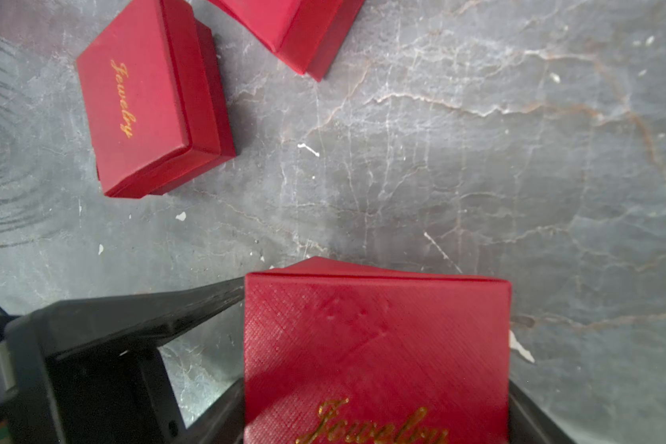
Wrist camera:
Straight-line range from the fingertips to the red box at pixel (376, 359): 1 in.
